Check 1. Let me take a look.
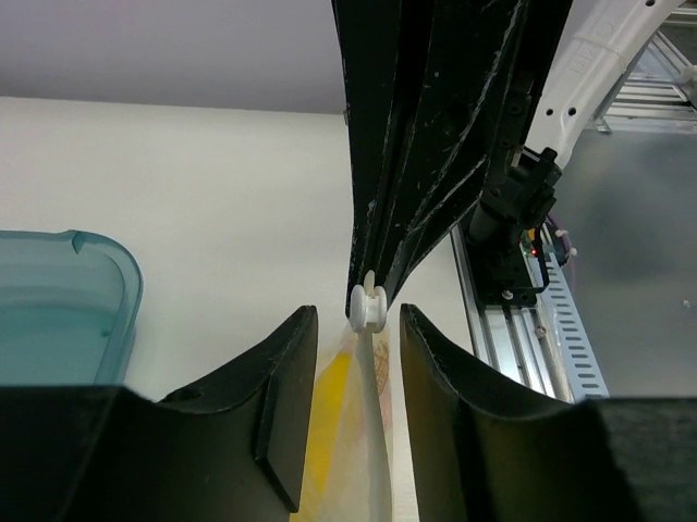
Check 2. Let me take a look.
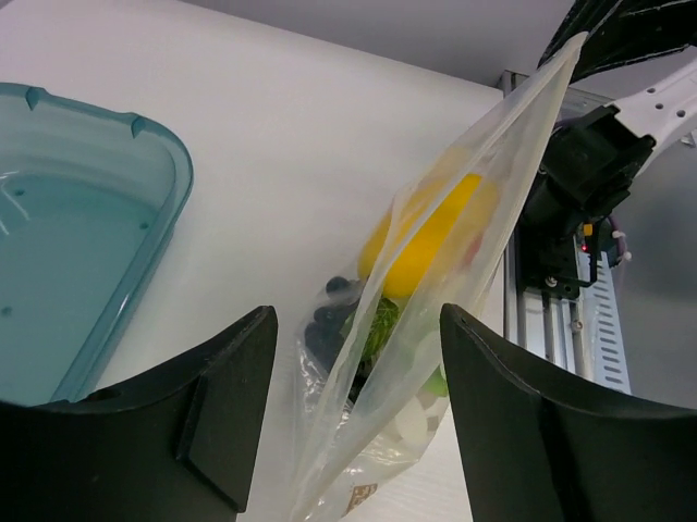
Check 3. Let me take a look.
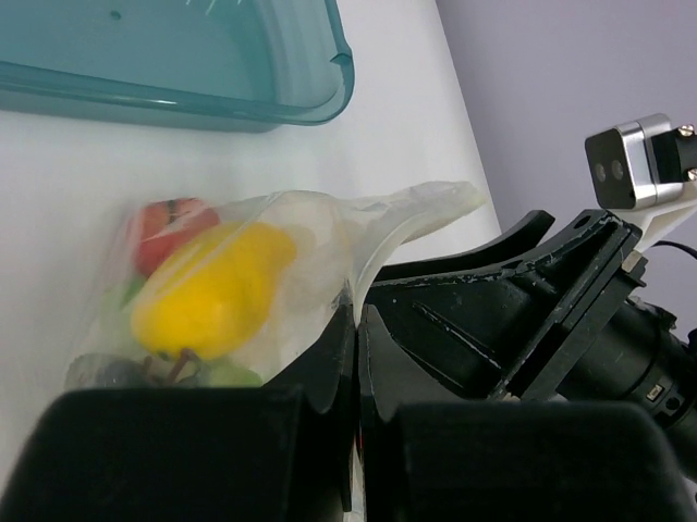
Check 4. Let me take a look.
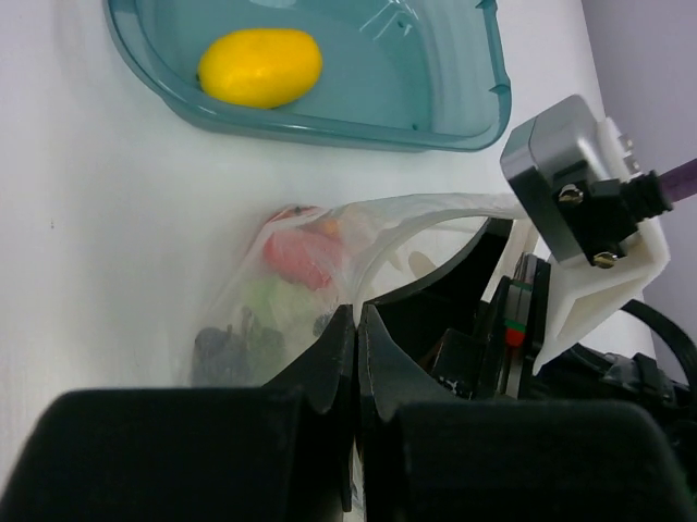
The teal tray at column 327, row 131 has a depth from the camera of 12.8 inches.
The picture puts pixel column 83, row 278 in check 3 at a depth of 11.6 inches.
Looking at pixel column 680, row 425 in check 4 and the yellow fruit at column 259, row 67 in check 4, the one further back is the yellow fruit at column 259, row 67 in check 4.
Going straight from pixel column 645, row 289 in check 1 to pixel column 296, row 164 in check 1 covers 18.8 inches.
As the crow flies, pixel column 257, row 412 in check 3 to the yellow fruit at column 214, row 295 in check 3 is 8.9 inches.
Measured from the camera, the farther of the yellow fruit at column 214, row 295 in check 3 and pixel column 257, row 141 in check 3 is pixel column 257, row 141 in check 3.
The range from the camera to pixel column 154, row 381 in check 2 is 3.2 inches.
